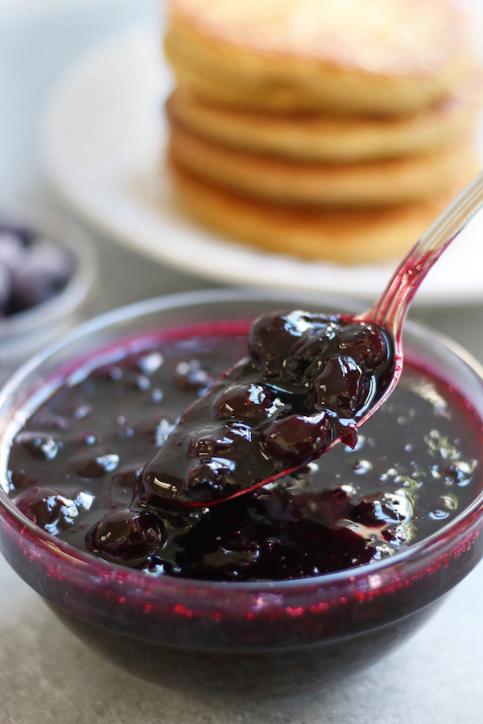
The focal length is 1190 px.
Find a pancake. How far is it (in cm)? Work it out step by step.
Location: (324, 176)
Edge pixels: (172, 157), (469, 176)
Apparent size = sqrt((469 - 172)**2 + (176 - 157)**2) = 298 px
Real size ~ 9.9 cm
Depth = focal length * real size / apparent size = 1190 * 9.9 / 298 = 39.5 cm
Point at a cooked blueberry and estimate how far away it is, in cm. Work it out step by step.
Location: (125, 536)
Edge pixels: (86, 539), (160, 533)
Apparent size = sqrt((160 - 86)**2 + (539 - 533)**2) = 74 px
Real size ~ 1.4 cm
Depth = focal length * real size / apparent size = 1190 * 1.4 / 74 = 22.5 cm
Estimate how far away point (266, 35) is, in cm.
39.2
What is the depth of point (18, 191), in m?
0.486
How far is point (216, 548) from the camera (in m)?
0.226
